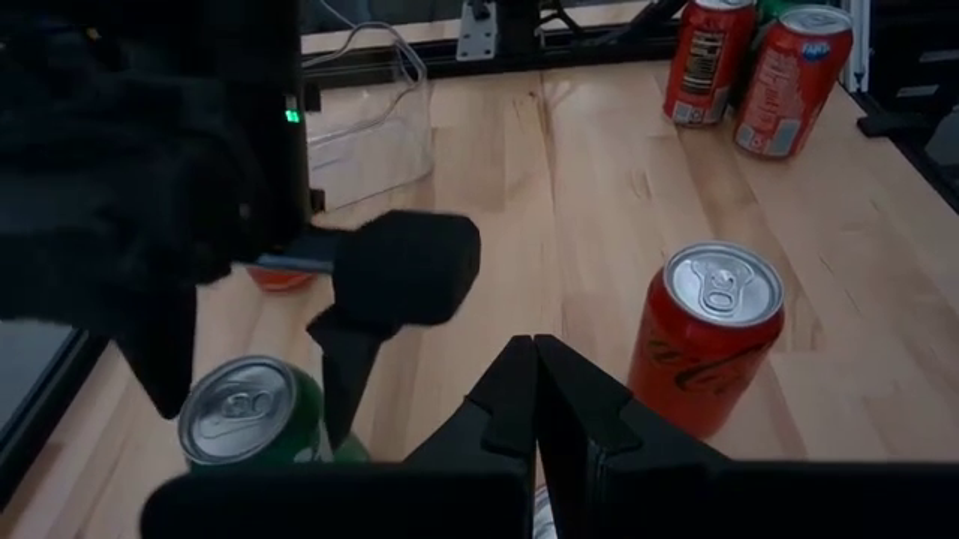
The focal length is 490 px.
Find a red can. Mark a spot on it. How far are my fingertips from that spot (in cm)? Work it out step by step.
Where the fingertips would meet: pixel (528, 358), depth ~ 11.0 cm
Red can: pixel (708, 337), depth ~ 22.8 cm
Forward = object depth - fingertip depth = 22.8 - 11.0 = 11.8 cm
Right of the fingertips ~ 9.6 cm
Down from the fingertips ~ 1.1 cm
Distance = sqrt(forward**2 + right**2 + down**2) = sqrt(11.8**2 + 9.6**2 + 1.1**2) = 15.3 cm
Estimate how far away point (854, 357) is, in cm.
33.5
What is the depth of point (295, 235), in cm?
18.8
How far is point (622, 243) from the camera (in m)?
0.425
